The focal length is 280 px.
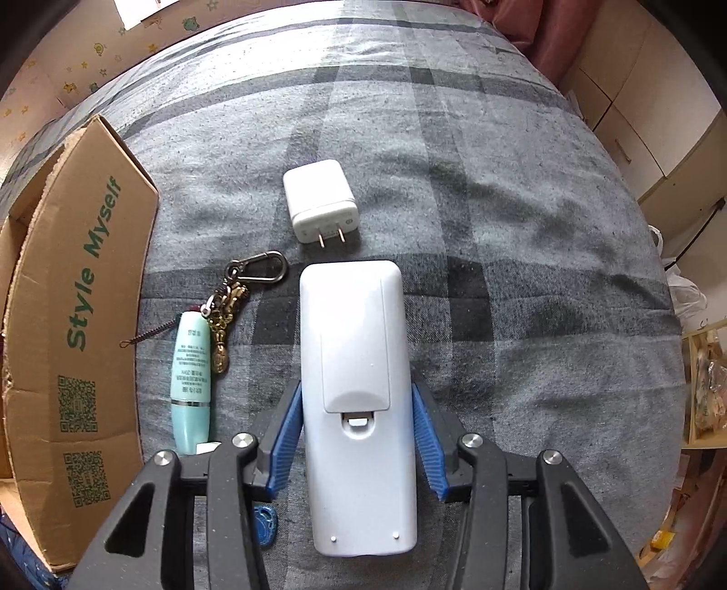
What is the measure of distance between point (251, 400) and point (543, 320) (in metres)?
0.185

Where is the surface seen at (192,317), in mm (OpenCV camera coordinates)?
(-101, 2, 150)

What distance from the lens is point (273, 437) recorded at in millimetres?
81

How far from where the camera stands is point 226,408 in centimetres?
15.0

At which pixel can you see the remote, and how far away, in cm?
[357,400], 9.9 cm

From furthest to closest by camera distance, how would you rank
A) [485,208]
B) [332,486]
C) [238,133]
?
[238,133]
[485,208]
[332,486]

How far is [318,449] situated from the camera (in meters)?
0.097

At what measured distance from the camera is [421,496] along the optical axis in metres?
0.127

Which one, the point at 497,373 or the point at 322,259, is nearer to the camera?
the point at 497,373

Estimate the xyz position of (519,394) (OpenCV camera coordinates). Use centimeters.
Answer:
(9.3, 4.6, 13.8)

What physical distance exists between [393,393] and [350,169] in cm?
16.7

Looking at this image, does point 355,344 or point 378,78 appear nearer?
point 355,344

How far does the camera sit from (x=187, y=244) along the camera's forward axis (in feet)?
0.597

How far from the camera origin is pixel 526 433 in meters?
0.130

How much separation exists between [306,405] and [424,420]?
45mm

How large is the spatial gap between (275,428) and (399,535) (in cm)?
6.8

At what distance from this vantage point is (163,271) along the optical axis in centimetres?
17.6

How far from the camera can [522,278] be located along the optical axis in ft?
0.517
